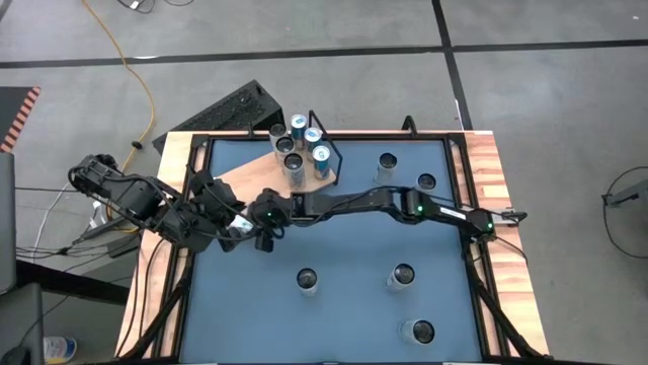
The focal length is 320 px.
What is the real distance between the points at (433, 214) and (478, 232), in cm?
18.2
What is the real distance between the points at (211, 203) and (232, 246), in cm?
9.8
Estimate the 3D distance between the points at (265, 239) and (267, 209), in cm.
13.9
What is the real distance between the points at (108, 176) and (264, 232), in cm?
42.5
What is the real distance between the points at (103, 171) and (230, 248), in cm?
27.9
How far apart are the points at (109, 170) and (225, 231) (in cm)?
24.2
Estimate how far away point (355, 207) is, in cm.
78.2
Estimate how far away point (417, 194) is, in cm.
80.9
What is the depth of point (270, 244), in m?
0.901
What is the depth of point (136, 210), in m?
0.538
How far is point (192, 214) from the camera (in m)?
0.567
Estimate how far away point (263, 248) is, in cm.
88.3
